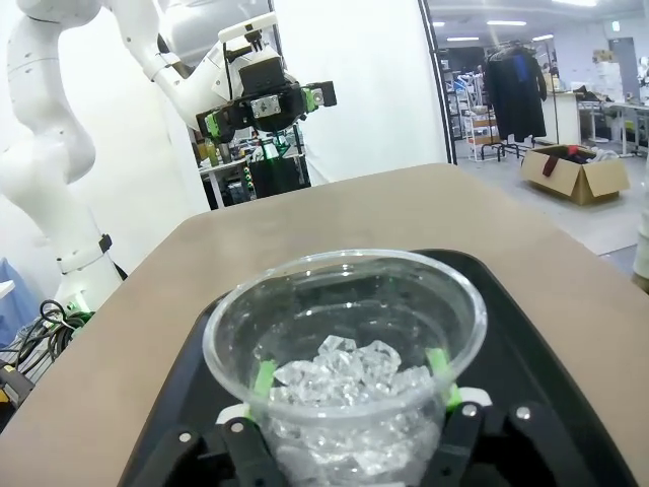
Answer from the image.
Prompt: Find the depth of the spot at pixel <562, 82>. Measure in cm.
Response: approx. 484.6 cm

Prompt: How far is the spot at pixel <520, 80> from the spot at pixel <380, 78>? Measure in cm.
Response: approx. 247.8 cm

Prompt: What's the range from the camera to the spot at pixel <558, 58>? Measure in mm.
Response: approx. 4685 mm

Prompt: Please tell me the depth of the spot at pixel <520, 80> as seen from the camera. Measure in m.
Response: approx. 3.307 m

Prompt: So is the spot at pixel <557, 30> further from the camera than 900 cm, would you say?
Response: no

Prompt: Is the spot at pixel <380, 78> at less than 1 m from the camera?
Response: no

